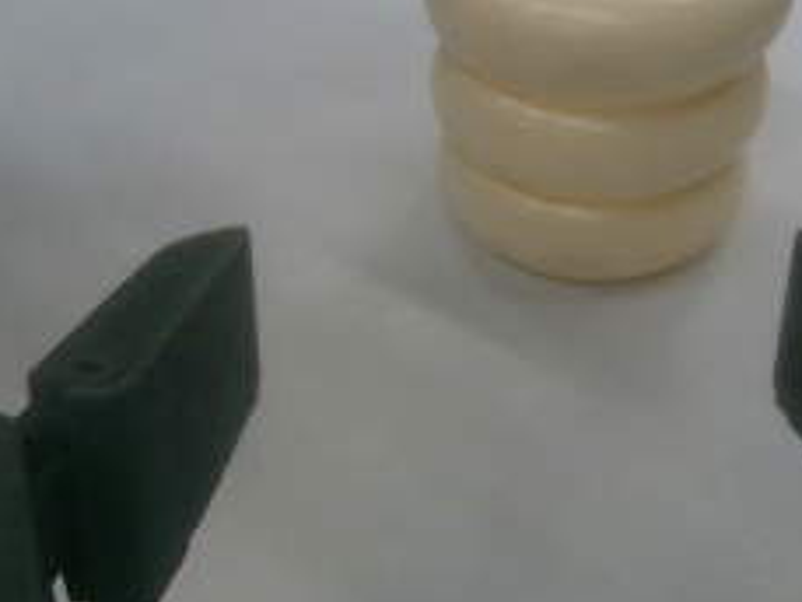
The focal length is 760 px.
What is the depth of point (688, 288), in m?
0.242
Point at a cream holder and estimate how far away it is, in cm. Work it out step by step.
Position in the image: (621, 183)
Endpoints: (436, 75), (765, 75)
Size in the image = 765 - 436 = 329 px
Physical size ≈ 9.3 cm
Depth = focal length * physical size / size in the image = 760 * 9.3 / 329 = 21.5 cm
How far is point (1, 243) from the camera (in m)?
0.276
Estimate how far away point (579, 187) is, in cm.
21.2
